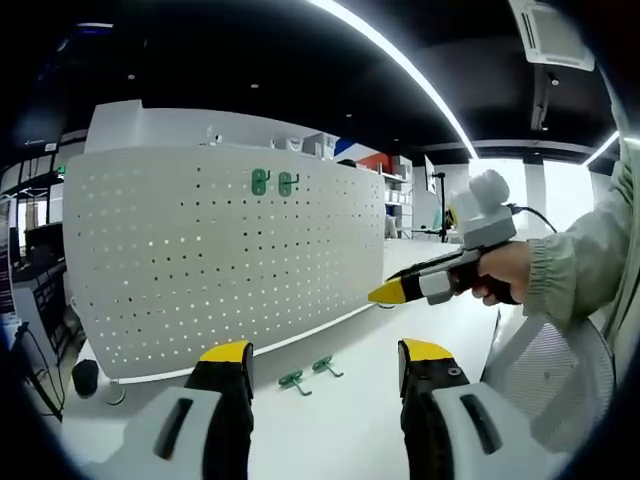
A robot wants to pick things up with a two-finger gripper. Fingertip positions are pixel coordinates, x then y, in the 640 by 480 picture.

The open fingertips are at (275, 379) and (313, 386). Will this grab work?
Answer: No

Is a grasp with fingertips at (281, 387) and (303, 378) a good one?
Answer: No

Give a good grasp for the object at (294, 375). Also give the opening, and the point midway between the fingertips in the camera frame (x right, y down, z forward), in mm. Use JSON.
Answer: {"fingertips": [[266, 386], [316, 375]], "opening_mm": 84, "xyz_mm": [-51, 218, 282]}

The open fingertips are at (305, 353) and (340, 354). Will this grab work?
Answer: No

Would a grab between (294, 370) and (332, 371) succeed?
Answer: No

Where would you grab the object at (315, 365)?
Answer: [[304, 367], [342, 367]]

